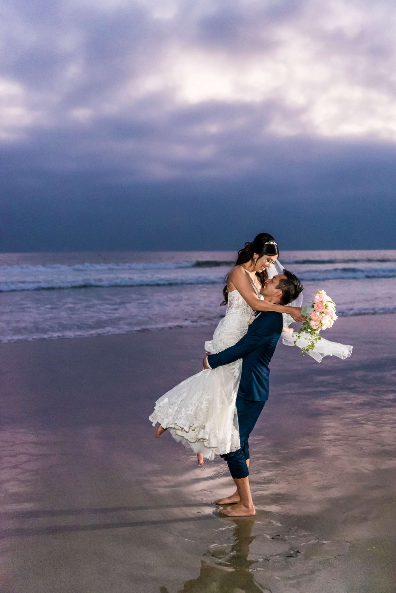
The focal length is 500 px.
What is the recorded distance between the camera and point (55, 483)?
363 centimetres

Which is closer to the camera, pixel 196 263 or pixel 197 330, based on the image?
pixel 197 330

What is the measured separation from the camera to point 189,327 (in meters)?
10.8

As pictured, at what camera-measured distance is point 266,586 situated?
251 cm

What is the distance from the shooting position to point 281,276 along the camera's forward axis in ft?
10.9

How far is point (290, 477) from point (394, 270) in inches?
1375

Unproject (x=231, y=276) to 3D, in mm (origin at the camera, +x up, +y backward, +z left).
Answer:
(149, -3650, -241)

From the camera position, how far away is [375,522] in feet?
10.3

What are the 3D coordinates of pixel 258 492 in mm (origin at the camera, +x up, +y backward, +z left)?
(-1418, -3609, -440)

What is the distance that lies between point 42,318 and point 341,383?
7726 mm

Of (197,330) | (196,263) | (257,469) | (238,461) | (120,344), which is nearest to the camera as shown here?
(238,461)

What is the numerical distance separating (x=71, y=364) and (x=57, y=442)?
2894mm

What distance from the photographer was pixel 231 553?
281 cm

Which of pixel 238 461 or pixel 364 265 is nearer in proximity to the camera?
pixel 238 461

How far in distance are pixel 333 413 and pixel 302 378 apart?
1.42 m

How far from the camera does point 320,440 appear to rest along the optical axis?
454cm

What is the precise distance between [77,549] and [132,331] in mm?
7326

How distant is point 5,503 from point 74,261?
186ft

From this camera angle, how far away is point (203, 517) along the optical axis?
10.7 feet

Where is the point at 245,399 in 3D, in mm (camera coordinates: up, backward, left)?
(-692, -3365, -317)

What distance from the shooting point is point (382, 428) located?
4777 mm

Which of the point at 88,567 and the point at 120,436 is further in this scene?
the point at 120,436

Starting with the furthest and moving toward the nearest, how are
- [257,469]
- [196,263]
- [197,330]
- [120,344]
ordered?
[196,263]
[197,330]
[120,344]
[257,469]
